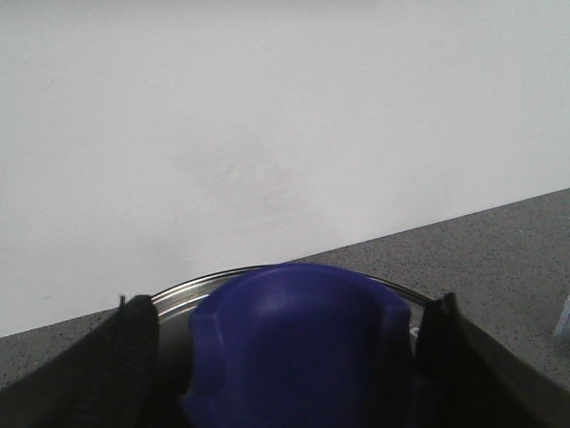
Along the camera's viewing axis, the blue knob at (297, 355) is 0.121 m out.
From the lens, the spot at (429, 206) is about 0.497 m away.
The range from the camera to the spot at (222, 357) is 0.114 m.
